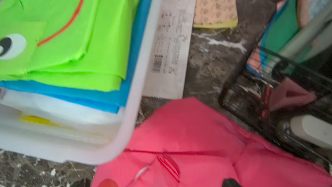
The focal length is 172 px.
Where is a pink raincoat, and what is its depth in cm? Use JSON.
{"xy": [199, 151], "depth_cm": 22.5}
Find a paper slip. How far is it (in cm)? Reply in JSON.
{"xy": [170, 45], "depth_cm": 30.9}
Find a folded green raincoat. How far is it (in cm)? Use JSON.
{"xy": [72, 27], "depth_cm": 21.3}
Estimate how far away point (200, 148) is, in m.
0.23
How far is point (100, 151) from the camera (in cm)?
16.6
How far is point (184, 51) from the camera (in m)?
0.30
